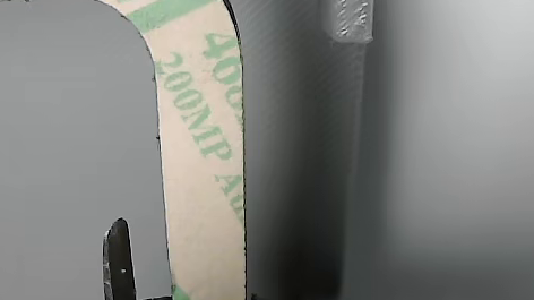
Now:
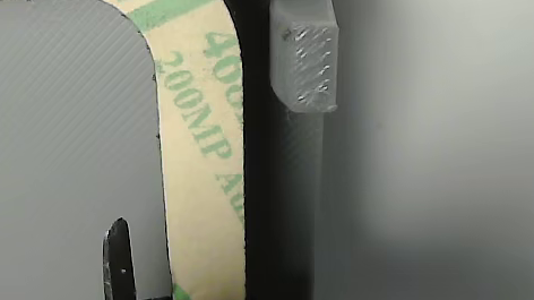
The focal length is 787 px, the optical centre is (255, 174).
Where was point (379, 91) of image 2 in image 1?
[419, 61]
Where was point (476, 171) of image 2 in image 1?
[505, 142]
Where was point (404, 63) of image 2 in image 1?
[442, 38]
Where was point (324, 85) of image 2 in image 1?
[362, 19]
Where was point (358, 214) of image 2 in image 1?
[396, 176]
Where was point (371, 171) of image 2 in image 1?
[410, 136]
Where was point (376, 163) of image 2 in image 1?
[414, 129]
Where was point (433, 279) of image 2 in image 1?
[463, 244]
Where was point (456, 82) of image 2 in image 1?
[488, 57]
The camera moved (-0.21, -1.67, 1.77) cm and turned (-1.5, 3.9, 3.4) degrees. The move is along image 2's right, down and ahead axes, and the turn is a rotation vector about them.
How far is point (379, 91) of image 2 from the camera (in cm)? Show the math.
In image 1: (419, 61)
Lens distortion: too large to triangulate
Estimated depth ≈ 17.7 cm
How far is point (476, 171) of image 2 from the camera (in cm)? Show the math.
In image 1: (505, 142)
Lens distortion: too large to triangulate
Estimated depth ≈ 18.6 cm
